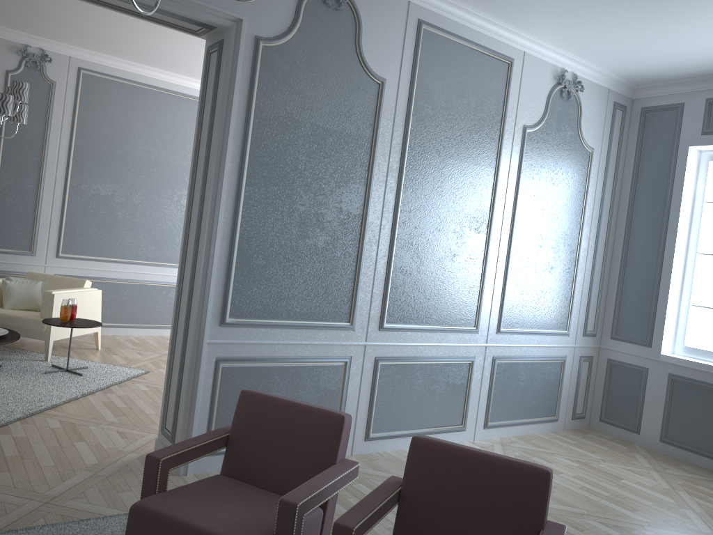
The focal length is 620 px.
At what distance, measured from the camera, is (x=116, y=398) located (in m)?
4.16

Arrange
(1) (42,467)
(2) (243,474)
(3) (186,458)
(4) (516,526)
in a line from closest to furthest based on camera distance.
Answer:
(4) (516,526) < (3) (186,458) < (2) (243,474) < (1) (42,467)

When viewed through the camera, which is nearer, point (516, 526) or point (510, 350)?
point (516, 526)

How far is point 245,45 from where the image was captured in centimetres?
301

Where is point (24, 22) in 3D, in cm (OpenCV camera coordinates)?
(-282, -199, 524)

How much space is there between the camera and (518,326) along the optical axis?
172 inches

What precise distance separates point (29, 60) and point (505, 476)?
5677 mm

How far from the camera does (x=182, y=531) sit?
178 centimetres

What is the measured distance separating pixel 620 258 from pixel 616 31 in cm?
183

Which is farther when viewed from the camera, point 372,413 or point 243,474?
point 372,413

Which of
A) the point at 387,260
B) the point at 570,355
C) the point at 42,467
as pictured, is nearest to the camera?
the point at 42,467

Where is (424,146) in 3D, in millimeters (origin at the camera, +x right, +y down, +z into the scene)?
(410, -664, 3726)

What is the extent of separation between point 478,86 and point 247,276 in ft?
6.44

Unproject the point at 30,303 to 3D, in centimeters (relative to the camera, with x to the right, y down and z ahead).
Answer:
(-278, 40, 527)

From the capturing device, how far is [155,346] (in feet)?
19.7

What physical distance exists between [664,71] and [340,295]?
295cm

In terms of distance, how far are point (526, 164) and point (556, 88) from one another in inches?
24.0

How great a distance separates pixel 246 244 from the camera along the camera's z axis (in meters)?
3.10

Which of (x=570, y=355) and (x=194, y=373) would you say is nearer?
(x=194, y=373)

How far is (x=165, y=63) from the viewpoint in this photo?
6.01 m

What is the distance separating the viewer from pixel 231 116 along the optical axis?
2990 millimetres

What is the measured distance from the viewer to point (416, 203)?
3727 mm

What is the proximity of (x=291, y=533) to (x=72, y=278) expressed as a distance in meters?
4.43
